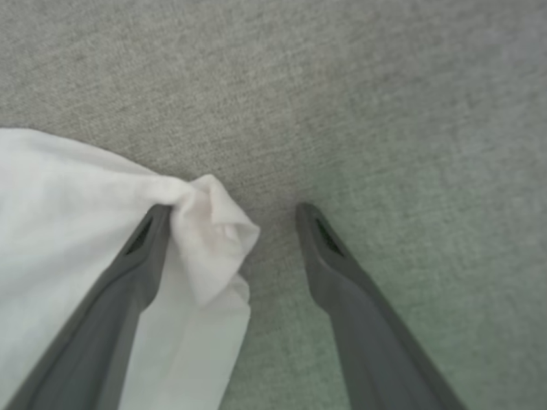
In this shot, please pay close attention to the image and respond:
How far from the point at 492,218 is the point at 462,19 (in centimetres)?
5.3

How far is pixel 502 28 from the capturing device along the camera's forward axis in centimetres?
8.6

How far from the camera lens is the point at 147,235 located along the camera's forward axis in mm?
83

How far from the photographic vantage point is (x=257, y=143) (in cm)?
9.1

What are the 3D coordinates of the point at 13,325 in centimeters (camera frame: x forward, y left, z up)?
(9.7, 8.9, -4.2)

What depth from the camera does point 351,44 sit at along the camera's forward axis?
87mm

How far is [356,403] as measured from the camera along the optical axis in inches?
2.74

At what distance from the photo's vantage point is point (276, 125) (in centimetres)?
9.0

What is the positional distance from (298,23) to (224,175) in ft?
0.15

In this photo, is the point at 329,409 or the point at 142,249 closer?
the point at 142,249

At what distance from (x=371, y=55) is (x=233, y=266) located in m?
0.07

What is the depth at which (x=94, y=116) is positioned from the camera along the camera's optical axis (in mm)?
90

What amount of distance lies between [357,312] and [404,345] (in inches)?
0.44

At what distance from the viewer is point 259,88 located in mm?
89

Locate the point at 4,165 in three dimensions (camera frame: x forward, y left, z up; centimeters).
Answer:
(8.9, 8.6, 1.3)

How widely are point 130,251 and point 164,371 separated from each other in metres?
0.05

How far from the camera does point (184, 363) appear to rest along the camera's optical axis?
10.0cm

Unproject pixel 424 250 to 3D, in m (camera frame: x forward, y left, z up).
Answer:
(0.093, -0.041, -0.012)
